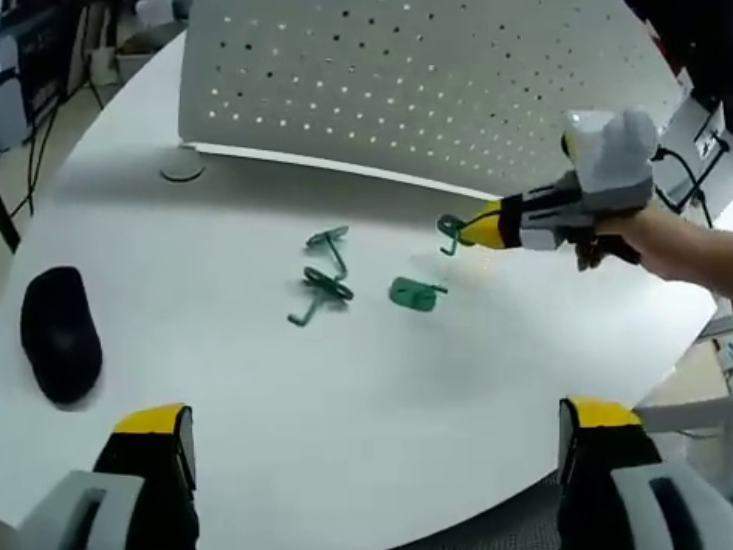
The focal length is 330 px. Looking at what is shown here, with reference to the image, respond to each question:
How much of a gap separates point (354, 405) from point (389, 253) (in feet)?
0.511

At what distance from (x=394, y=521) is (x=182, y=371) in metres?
0.175

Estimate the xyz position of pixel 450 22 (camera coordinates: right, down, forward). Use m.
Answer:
(0.081, -0.244, 0.240)

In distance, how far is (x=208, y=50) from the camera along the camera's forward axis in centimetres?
22.3

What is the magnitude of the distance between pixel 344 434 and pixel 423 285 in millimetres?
150

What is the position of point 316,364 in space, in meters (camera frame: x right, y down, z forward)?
(-0.036, 0.065, 0.230)

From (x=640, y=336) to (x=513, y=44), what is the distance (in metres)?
0.518

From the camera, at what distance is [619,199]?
7.13 inches

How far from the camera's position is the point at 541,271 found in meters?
0.405

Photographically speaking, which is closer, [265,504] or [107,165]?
[265,504]

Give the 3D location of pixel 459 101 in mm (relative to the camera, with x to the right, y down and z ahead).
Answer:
(105, -196, 323)

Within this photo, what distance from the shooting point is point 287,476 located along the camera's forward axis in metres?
0.175

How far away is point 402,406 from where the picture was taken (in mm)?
232

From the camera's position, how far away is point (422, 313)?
0.291m

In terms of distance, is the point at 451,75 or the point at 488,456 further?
the point at 451,75

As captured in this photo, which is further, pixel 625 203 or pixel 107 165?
pixel 107 165

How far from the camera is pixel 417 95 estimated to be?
1.016ft

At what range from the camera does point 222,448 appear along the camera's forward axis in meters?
0.171

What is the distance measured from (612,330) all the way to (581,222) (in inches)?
12.04

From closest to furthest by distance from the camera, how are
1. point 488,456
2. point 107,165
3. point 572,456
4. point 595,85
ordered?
point 572,456 → point 488,456 → point 107,165 → point 595,85

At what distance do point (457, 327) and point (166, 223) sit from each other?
0.927 feet

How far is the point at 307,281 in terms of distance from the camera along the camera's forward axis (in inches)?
10.62

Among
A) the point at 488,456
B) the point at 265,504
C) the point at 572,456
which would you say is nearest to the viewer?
the point at 572,456
